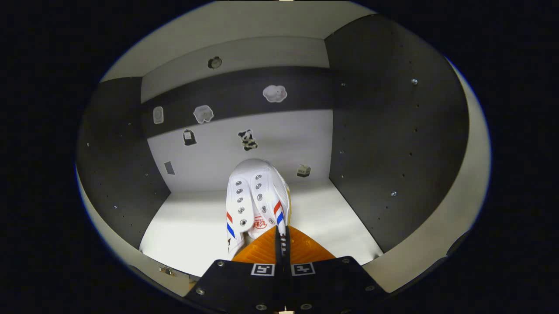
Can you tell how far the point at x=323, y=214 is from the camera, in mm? 259 mm.
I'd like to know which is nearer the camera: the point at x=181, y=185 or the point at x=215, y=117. The point at x=215, y=117 is the nearer one.
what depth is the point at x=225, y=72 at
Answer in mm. That's 220 mm.
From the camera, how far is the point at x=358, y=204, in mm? I'd estimate 233 mm.
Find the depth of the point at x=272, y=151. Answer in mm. That's 323 mm.
